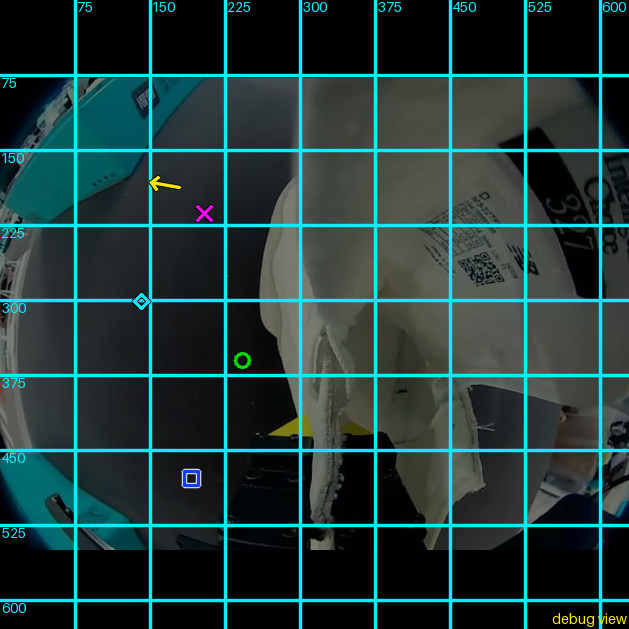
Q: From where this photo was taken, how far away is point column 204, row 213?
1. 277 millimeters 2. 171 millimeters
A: 2.
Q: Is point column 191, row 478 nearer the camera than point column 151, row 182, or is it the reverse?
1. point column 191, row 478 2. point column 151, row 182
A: 1.
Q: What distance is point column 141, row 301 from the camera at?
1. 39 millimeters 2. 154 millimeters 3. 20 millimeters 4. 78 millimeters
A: 2.
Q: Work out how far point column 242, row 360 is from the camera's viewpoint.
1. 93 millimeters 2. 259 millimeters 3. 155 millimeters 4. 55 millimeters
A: 3.
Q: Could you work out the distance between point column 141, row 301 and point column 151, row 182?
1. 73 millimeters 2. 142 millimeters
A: 2.
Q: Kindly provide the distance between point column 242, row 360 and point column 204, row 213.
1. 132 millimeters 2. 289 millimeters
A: 1.
